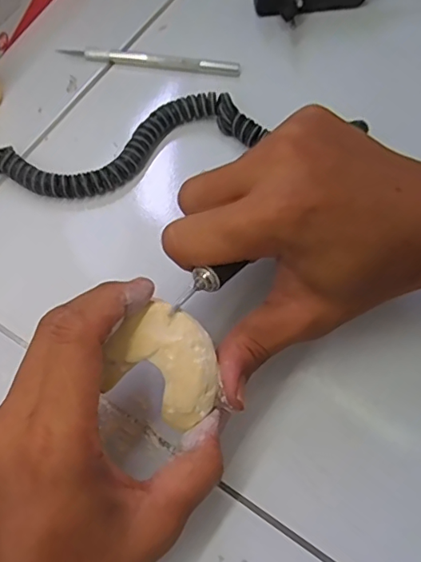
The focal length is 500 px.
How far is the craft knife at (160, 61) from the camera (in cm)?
37.1
